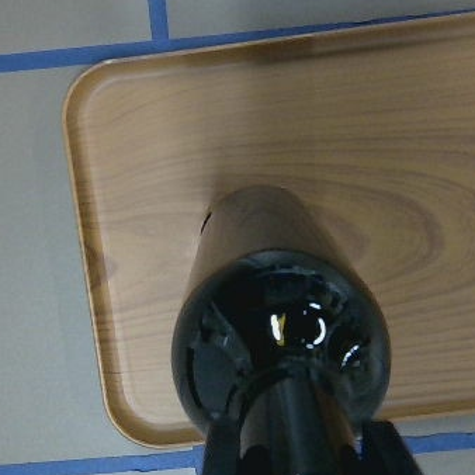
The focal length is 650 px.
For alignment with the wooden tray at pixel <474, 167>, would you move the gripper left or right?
right
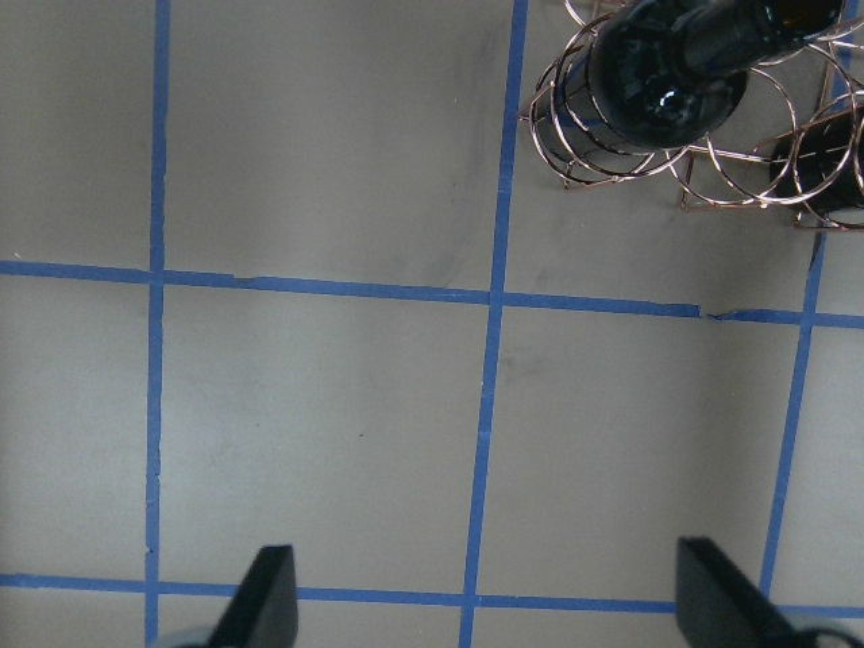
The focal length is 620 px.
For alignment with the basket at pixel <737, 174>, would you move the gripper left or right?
right
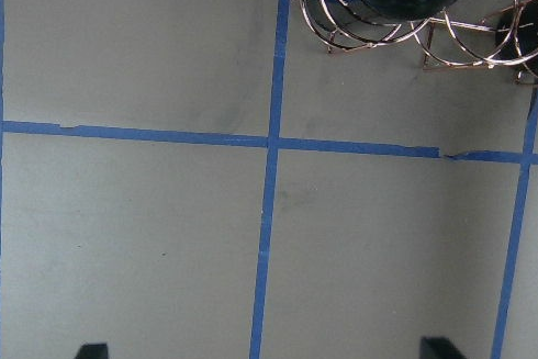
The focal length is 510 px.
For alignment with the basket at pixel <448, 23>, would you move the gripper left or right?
right
